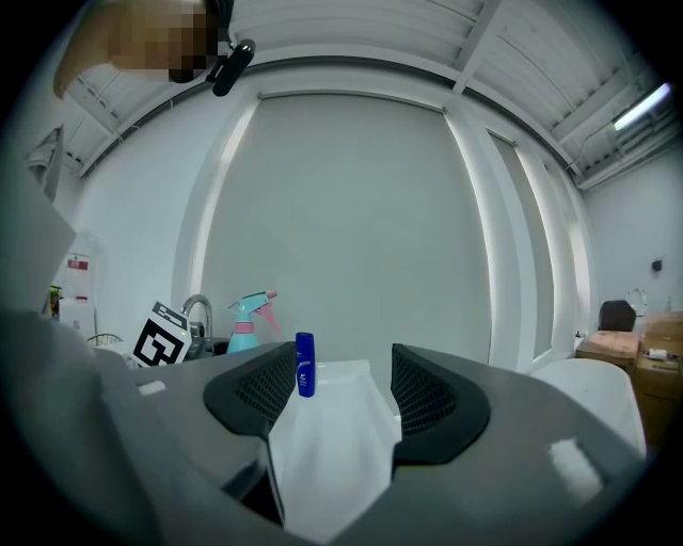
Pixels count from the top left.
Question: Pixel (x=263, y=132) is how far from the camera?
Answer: 77.5 cm from the camera.

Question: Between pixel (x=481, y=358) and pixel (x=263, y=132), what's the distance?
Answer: About 185.2 cm, straight-line.

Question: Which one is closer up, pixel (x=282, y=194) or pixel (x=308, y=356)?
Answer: I'd say pixel (x=308, y=356).

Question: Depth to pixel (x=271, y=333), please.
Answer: 60.5 cm.

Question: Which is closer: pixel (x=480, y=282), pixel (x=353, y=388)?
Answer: The closer one is pixel (x=353, y=388).

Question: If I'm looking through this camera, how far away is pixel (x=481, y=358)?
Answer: That's 64.5 cm.

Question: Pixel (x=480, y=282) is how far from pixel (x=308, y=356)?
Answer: I get 90.9 cm.

